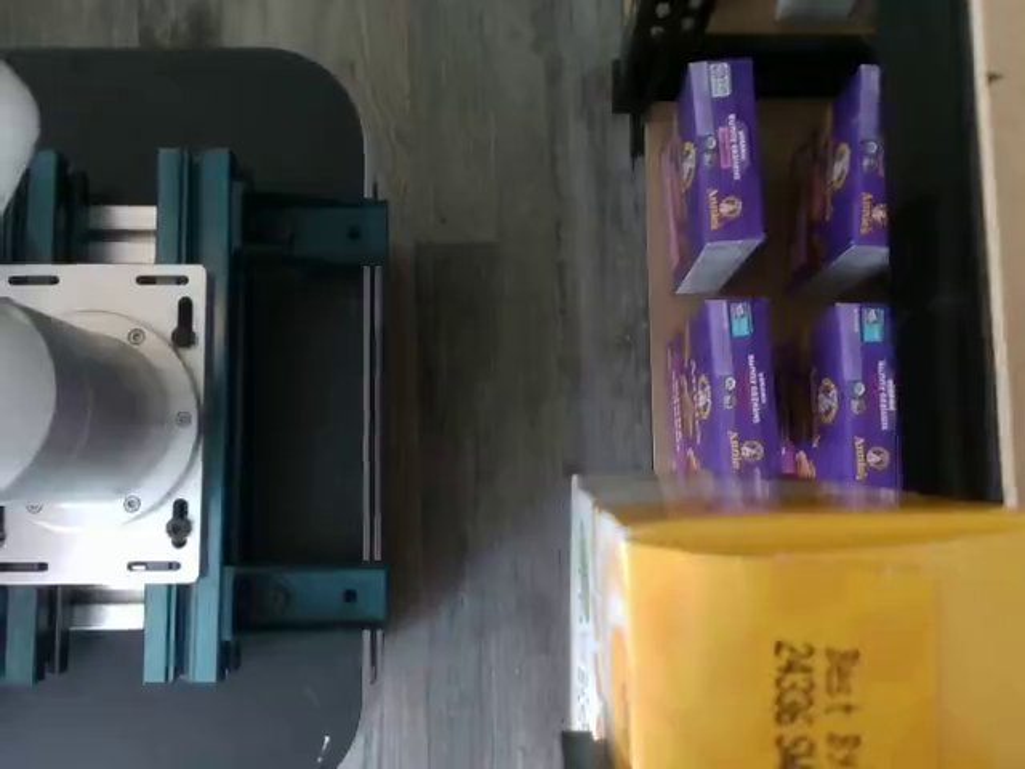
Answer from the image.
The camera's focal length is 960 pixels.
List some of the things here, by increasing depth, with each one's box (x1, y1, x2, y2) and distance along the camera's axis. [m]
1. black shelf: [613, 0, 1003, 501], 0.288 m
2. purple snack box: [669, 300, 782, 479], 0.708 m
3. purple snack box: [796, 303, 902, 489], 0.711 m
4. purple snack box: [673, 59, 766, 293], 0.720 m
5. purple snack box: [794, 66, 889, 296], 0.741 m

